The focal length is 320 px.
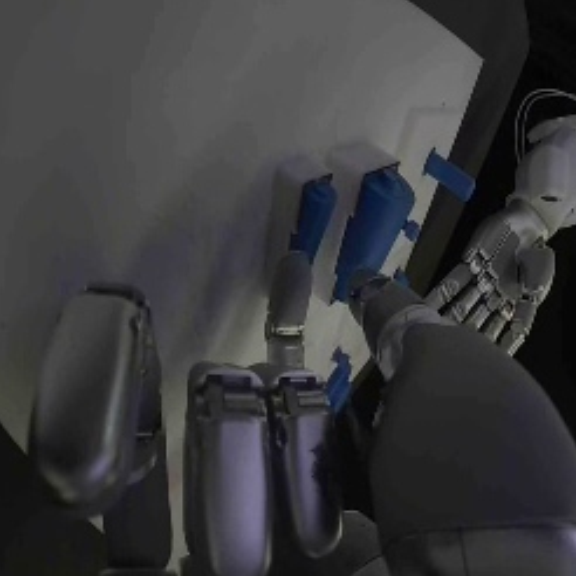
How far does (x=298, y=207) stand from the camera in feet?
0.45

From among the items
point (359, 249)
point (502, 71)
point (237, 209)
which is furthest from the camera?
point (502, 71)

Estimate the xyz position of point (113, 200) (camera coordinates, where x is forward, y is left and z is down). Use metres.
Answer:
(0.086, 0.051, -0.021)

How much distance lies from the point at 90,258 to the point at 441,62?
252mm

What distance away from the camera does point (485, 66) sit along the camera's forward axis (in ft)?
1.01

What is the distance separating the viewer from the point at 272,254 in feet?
0.52

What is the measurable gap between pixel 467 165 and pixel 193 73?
513mm

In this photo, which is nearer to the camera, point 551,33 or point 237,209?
point 237,209

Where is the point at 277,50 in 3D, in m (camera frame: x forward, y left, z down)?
(0.105, 0.006, -0.069)

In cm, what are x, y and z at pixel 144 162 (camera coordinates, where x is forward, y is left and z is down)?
(8.8, 4.3, -3.0)

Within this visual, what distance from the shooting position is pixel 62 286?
0.08m

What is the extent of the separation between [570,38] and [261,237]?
1.42m

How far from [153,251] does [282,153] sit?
0.06 metres

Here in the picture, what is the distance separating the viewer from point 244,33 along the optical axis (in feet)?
0.30

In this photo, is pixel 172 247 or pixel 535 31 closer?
pixel 172 247

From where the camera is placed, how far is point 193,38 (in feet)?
0.27

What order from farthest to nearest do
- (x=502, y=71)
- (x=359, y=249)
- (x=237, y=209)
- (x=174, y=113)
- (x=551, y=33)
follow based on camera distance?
(x=551, y=33) > (x=502, y=71) > (x=359, y=249) > (x=237, y=209) > (x=174, y=113)

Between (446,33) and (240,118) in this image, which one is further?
(446,33)

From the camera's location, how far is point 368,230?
15.7cm

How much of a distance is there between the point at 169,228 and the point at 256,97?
0.05 meters

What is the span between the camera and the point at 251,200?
0.436 ft

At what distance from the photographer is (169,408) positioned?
149mm

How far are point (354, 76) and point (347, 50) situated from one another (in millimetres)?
14
